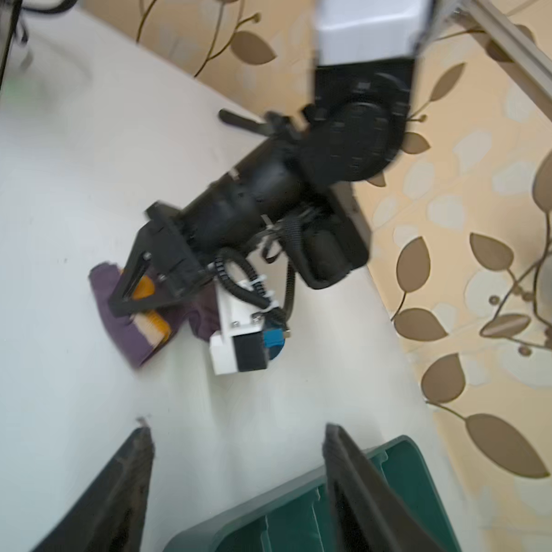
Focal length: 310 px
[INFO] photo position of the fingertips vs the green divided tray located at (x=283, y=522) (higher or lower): higher
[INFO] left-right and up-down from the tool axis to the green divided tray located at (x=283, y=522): right 4.4 centimeters; down 23.7 centimeters
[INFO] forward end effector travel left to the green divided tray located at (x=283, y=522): 9.3 centimeters
